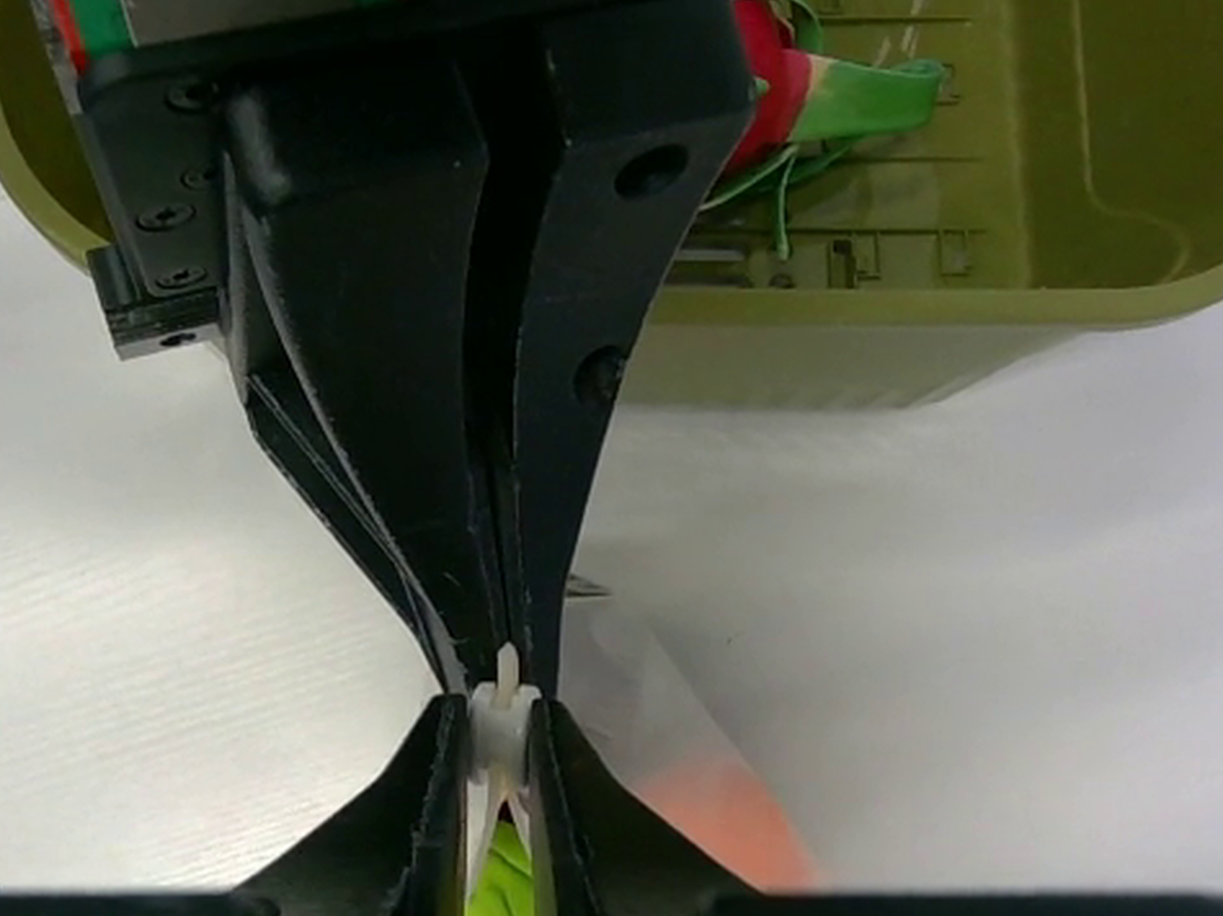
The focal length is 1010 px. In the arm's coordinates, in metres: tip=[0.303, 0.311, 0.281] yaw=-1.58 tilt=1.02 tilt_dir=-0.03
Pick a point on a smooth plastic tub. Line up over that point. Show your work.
Smooth plastic tub: at (1113, 169)
Where the gripper would land: (496, 718)
Error right in the picture ~ 0.235 m
Error up in the picture ~ 0.204 m
Picture right, in the arm's axes = (cos(yaw), sin(yaw)) = (cos(-1.58), sin(-1.58)) = (-0.009, -1.000)
Picture up, in the arm's axes = (-sin(yaw), cos(yaw)) = (1.000, -0.009)
Move = error right * picture right + error up * picture up = 0.235 * (-0.009, -1.000) + 0.204 * (1.000, -0.009) = (0.202, -0.237) m
New position = tip + move = (0.303, 0.311) + (0.202, -0.237) = (0.505, 0.074) m
Length of the move = sqrt(0.202**2 + (-0.237)**2) = 0.311 m
Already lined up (within 0.02 m)? 0.311 >= 0.02, so no
